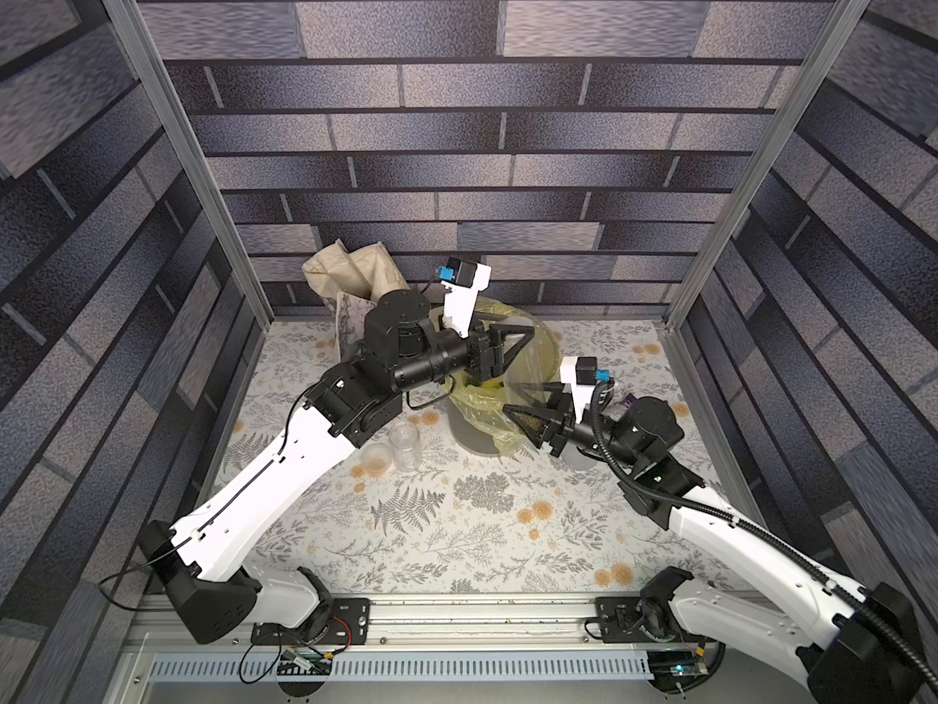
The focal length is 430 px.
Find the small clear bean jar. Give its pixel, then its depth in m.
(408, 454), 0.939 m
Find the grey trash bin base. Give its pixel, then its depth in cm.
(479, 438), 71.9 cm
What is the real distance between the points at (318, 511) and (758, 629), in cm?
74.6
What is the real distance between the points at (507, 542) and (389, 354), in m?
0.573
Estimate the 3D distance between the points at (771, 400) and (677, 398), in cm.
20.0
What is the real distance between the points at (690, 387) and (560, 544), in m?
0.569
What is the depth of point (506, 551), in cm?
83.6
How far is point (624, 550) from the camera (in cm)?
83.5
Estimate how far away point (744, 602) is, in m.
0.566
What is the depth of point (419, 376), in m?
0.507
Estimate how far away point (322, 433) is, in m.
0.438
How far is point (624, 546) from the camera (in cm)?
84.1
